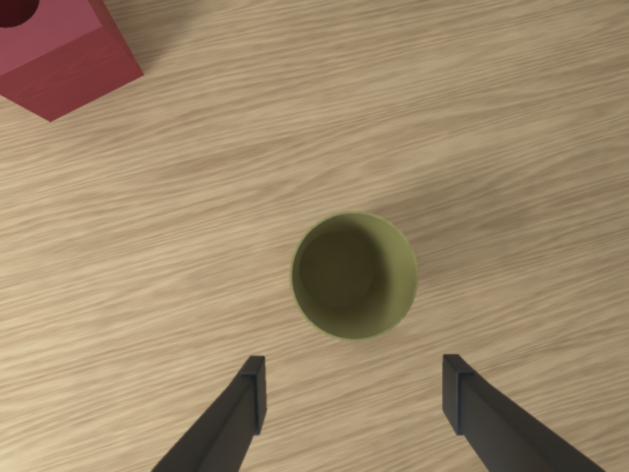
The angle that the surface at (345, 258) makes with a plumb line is 90°.
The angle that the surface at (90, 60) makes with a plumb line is 0°.
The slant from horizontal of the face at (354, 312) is 86°.
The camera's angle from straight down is 4°.
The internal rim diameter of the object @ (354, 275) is 3 in.
